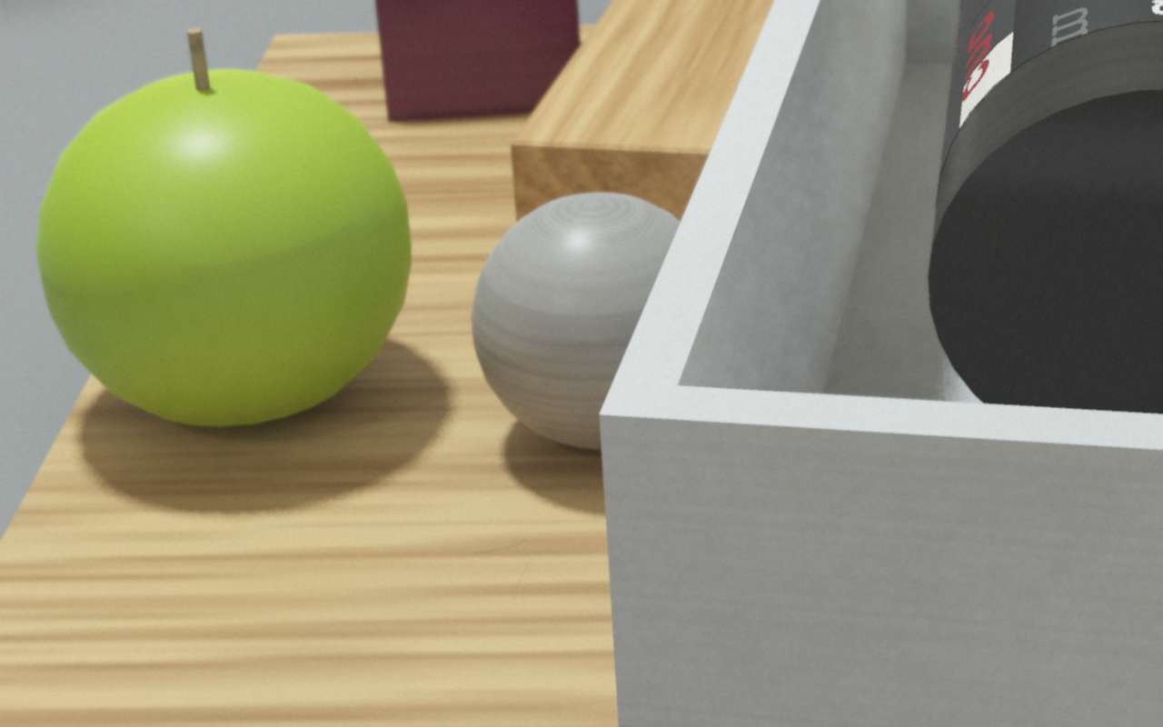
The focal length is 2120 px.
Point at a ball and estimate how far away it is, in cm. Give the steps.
Position in the image: (567, 307)
Endpoints: (519, 419), (599, 193)
Size in pixels = √((599 − 519)² + (419 − 193)²) = 240 px
True size ≈ 3.9 cm
Depth = focal length × true size ÷ size in pixels = 2120 × 3.9 ÷ 240 = 34.5 cm
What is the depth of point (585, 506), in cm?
34.5
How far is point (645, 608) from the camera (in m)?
0.23
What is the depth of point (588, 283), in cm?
33.5
